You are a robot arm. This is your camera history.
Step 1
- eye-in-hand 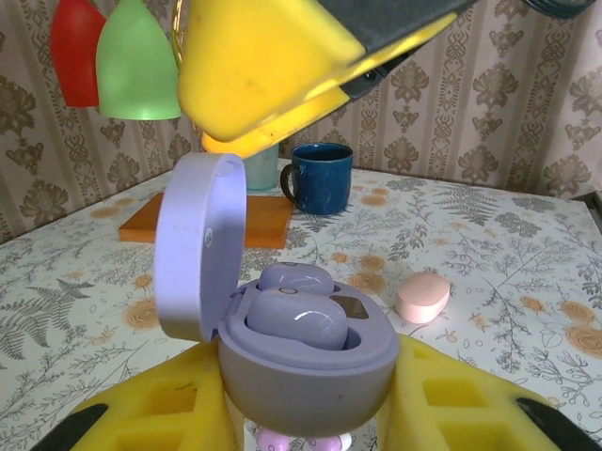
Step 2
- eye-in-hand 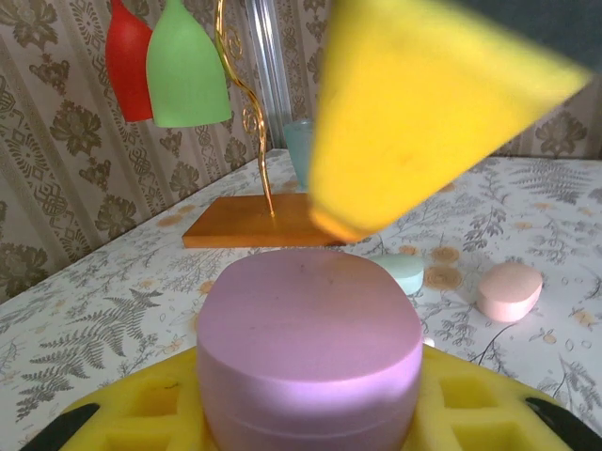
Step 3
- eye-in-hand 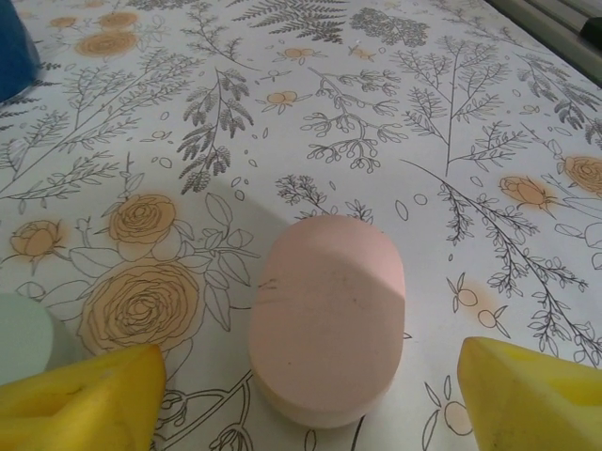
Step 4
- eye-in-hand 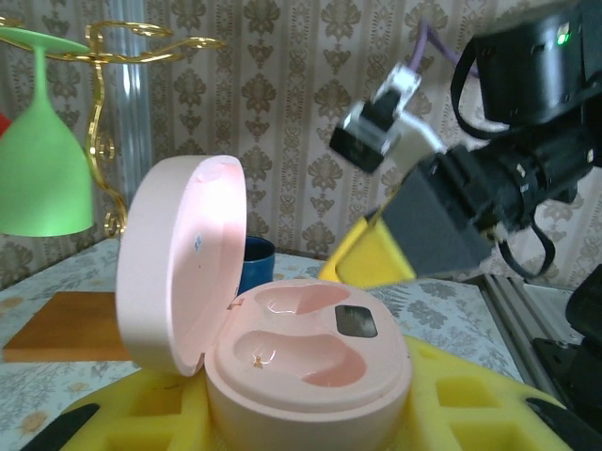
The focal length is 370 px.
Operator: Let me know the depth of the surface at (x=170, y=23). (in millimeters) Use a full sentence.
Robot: The surface at (x=170, y=23) is at a depth of 683 mm.
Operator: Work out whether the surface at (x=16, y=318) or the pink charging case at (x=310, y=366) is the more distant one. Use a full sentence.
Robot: From the camera's viewpoint, the farther of the surface at (x=16, y=318) and the pink charging case at (x=310, y=366) is the surface at (x=16, y=318).
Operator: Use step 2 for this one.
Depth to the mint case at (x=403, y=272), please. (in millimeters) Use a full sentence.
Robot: The distance from the camera to the mint case at (x=403, y=272) is 331 mm.
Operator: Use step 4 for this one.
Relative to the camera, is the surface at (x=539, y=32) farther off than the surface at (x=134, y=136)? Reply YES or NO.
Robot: NO
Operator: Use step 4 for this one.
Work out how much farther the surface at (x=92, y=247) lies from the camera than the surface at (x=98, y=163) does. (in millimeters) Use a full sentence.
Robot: From the camera, the surface at (x=92, y=247) is more distant than the surface at (x=98, y=163) by 308 mm.
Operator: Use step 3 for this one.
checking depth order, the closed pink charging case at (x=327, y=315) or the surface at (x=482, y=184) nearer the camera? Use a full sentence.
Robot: In the comparison between the closed pink charging case at (x=327, y=315) and the surface at (x=482, y=184), the closer to the camera is the closed pink charging case at (x=327, y=315).
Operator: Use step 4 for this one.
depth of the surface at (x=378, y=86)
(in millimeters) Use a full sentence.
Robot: The distance from the camera to the surface at (x=378, y=86) is 645 mm.
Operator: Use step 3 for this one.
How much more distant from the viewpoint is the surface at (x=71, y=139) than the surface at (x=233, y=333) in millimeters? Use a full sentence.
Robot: With the surface at (x=233, y=333) set to zero depth, the surface at (x=71, y=139) sits at 64 mm.
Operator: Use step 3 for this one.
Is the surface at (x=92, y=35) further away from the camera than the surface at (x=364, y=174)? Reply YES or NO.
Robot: YES
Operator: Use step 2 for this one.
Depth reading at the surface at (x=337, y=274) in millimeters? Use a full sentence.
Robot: The distance from the camera to the surface at (x=337, y=274) is 73 mm.
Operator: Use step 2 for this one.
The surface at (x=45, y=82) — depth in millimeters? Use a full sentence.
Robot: The surface at (x=45, y=82) lies at roughly 454 mm from the camera.
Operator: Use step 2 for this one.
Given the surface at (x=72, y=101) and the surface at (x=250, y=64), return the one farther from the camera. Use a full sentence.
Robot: Of the surface at (x=72, y=101) and the surface at (x=250, y=64), the more distant from the viewpoint is the surface at (x=250, y=64).
